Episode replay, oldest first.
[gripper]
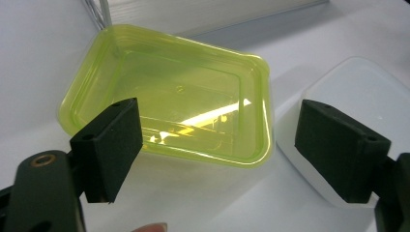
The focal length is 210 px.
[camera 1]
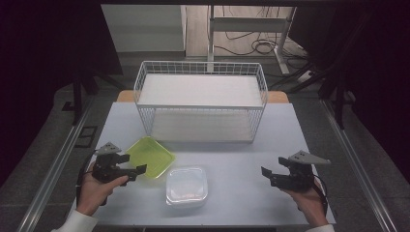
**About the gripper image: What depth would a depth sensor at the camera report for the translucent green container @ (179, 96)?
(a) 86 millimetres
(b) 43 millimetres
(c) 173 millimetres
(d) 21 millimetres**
(c) 173 millimetres

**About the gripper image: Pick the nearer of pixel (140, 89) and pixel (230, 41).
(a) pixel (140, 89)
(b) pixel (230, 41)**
(a) pixel (140, 89)

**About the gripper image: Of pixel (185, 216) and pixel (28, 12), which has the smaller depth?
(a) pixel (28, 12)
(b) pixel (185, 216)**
(b) pixel (185, 216)

